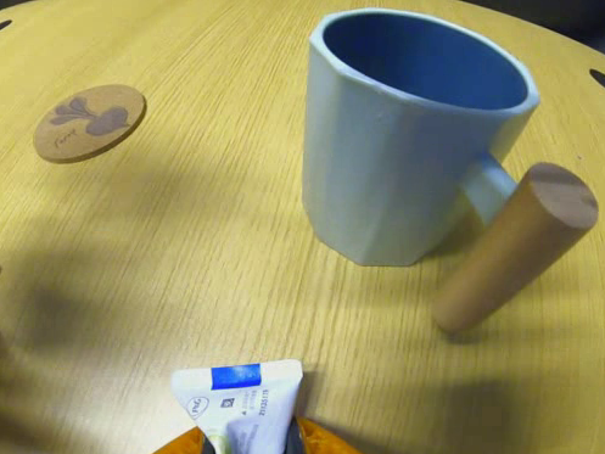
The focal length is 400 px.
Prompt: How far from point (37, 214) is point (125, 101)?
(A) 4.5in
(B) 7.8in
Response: A

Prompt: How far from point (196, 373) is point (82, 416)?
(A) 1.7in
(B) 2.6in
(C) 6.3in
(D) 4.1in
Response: B

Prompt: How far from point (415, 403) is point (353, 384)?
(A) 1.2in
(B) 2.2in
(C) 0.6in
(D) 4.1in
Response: A

